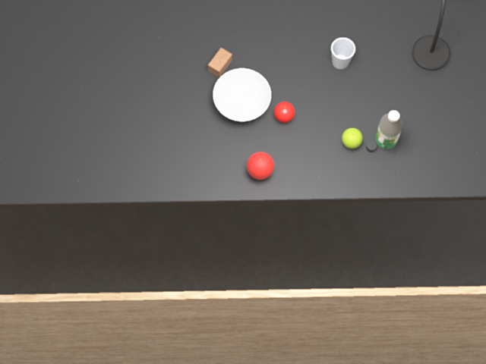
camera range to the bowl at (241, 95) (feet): 11.8
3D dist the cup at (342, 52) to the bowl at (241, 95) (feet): 1.1
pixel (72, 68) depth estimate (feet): 11.9
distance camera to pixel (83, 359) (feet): 12.8
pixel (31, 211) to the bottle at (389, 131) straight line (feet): 4.8
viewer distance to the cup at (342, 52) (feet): 12.0
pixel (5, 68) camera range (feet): 11.9
